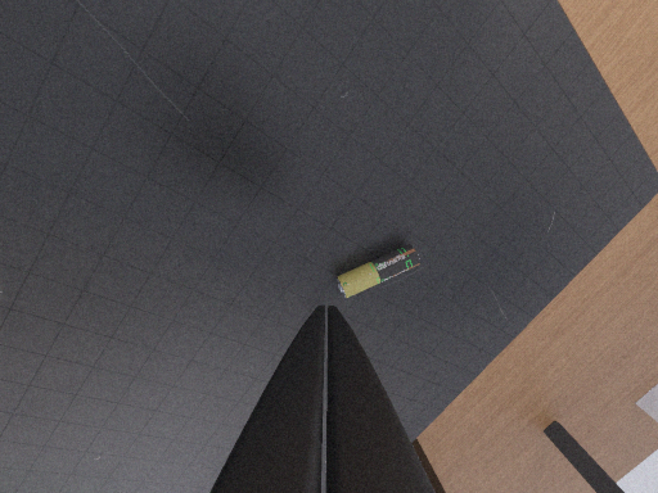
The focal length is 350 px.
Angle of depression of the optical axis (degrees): 57°
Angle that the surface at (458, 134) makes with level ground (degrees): 0°
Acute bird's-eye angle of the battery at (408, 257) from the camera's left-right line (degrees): 19°
